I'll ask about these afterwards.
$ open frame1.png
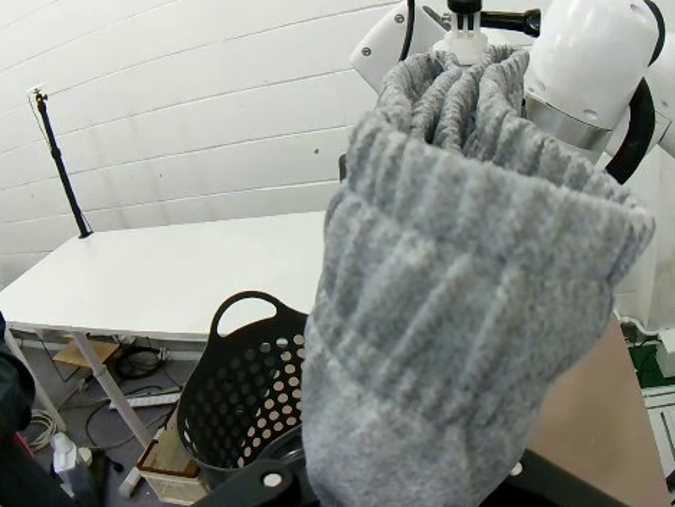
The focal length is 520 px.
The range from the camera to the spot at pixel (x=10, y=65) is one hundred eighty-one centimetres.
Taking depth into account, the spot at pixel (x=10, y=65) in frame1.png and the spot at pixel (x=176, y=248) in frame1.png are one hundred twenty-six centimetres apart.
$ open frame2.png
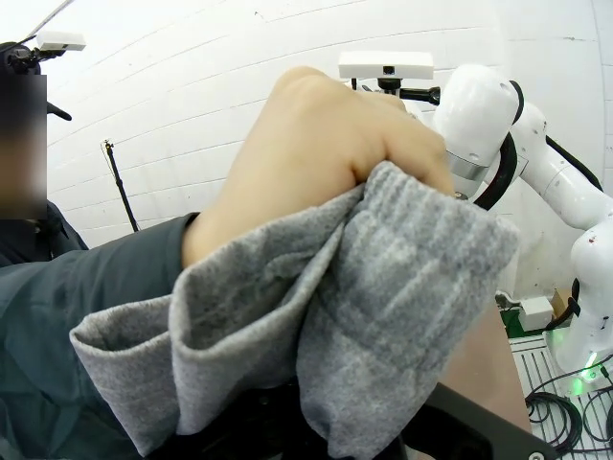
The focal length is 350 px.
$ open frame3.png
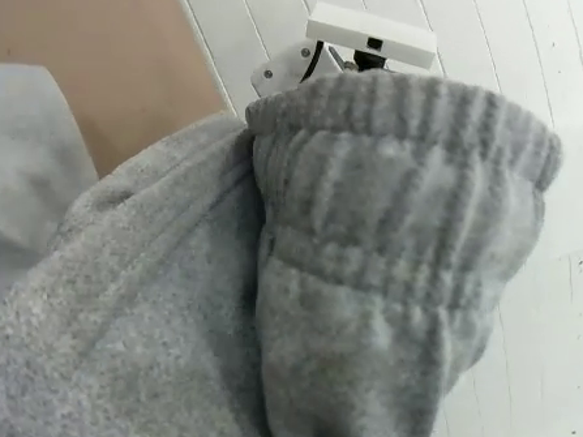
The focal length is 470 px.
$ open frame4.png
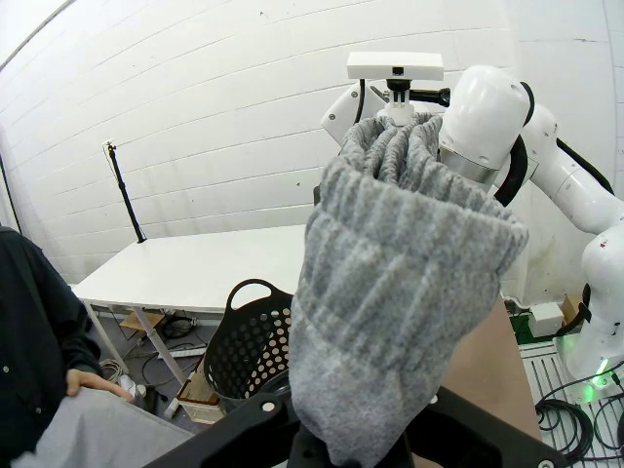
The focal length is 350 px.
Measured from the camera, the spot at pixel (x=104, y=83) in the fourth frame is one hundred seventy-one centimetres away.
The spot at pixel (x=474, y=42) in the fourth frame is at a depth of one hundred thirty-one centimetres.
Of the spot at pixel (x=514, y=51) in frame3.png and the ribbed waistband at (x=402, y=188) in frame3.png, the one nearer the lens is the ribbed waistband at (x=402, y=188) in frame3.png.
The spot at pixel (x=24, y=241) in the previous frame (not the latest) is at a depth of twenty-five centimetres.
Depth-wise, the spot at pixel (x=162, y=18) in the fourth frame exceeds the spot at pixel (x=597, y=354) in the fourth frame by ninety-two centimetres.
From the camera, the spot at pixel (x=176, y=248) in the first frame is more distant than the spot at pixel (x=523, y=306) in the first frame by one hundred thirty-nine centimetres.
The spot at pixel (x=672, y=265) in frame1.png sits one hundred fifty-eight centimetres from the camera.
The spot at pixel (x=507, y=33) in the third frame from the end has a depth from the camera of one hundred twenty-two centimetres.
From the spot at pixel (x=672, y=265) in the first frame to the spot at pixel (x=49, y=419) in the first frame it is two hundred sixty-eight centimetres.
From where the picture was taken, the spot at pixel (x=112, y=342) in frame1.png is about two hundred thirty-one centimetres away.
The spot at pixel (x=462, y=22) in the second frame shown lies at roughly one hundred twenty-seven centimetres from the camera.
